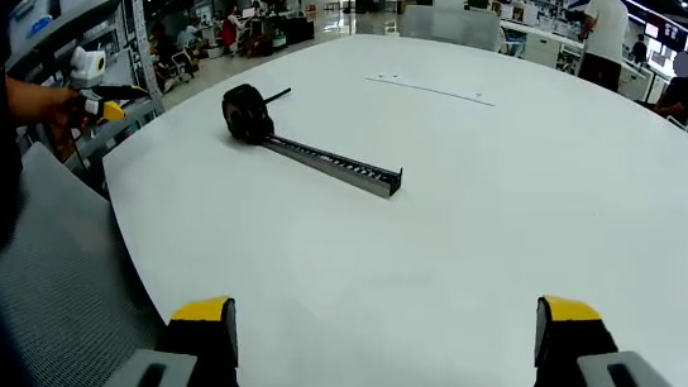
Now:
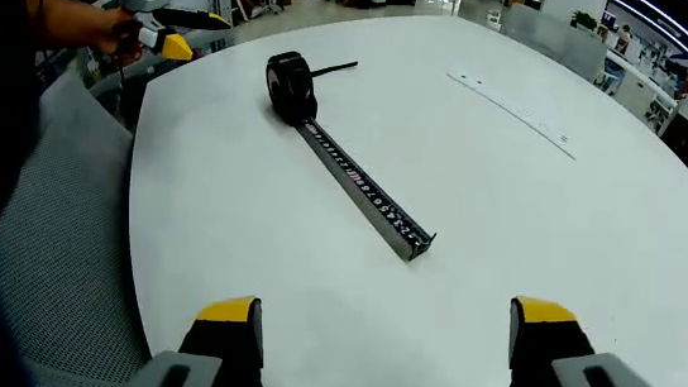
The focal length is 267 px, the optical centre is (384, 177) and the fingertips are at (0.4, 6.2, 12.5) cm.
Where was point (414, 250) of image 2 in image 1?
[392, 185]
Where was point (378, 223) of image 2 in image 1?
[355, 181]
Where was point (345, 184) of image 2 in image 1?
[320, 166]
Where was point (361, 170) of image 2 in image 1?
[327, 152]
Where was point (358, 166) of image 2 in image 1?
[324, 151]
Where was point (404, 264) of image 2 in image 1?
[384, 200]
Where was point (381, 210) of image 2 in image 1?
[354, 171]
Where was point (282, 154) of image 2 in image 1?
[257, 167]
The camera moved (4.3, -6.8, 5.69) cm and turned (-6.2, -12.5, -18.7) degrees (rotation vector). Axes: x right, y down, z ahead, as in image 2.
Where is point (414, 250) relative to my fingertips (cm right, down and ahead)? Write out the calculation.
Match in image 1: (392, 185)
Lens distortion: small
Without the rotation = (392, 185) rotated by (6.2, 12.5, 18.7) degrees = (452, 168)
Disparity in y = 168 - 250 = -82 px
Pixels from centre = 168 - 177 = -9 px
Depth = (focal length * move down - pixels from centre * move ahead) / disparity = (267 * (-6.8) - (-9) * 5.69) / (-82) = (-1815.6 - (-51.21)) / (-82) = -1764.39 / (-82) = 21.5 cm
Right of the camera ≈ 2.5 cm
Down from the camera ≈ 6.1 cm
From the fingertips = (right, down, depth) - fingertips = (2.5, 6.1, 21.5) - (0.4, 6.2, 12.5) = (2.1, -0.1, 9.0) cm
Between the fingers? no
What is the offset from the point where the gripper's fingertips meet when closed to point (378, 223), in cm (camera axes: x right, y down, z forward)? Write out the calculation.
Match in image 1: (355, 181)
Lens distortion: small
Without the rotation = (355, 181) rotated by (6.2, 12.5, 18.7) degrees = (417, 152)
Disparity in y = 152 - 223 = -71 px
Pixels from centre = 152 - 177 = -25 px
Depth = (focal length * move down - pixels from centre * move ahead) / disparity = (267 * (-6.8) - (-25) * 5.69) / (-71) = (-1815.6 - (-142.25)) / (-71) = -1673.35 / (-71) = 23.6 cm
Right of the camera = (x - centre x) * depth / focal length = (378 - 384) * 23.6 / 267 = -0.5 cm
Down from the camera = (y - centre y) * depth / focal length = (223 - 177) * 23.6 / 267 = 4.1 cm
From the fingertips = (right, down, depth) - fingertips = (-0.5, 4.1, 23.6) - (0.4, 6.2, 12.5) = (-0.9, -2.1, 11.1) cm
Between the fingers? no
